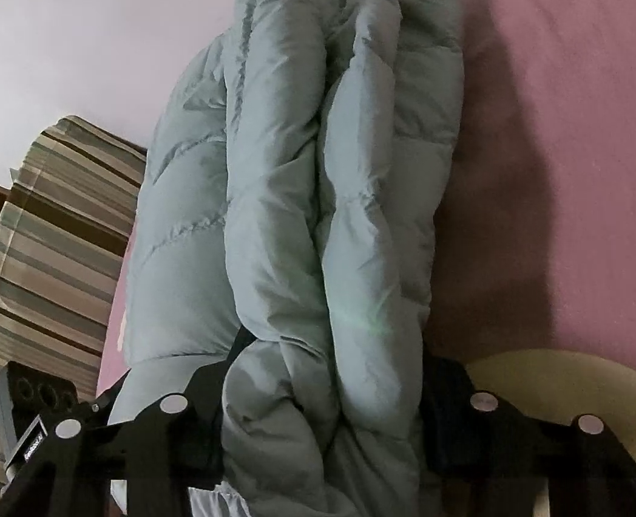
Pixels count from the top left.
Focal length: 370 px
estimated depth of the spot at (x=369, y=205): 9.5 centimetres.
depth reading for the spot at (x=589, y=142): 8.9 centimetres.
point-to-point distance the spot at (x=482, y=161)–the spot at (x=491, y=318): 5.9 centimetres.
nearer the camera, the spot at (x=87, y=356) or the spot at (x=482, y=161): The spot at (x=482, y=161).
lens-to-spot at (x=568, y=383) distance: 8.3 centimetres.
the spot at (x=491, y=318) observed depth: 10.8 centimetres.
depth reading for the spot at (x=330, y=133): 10.8 centimetres.
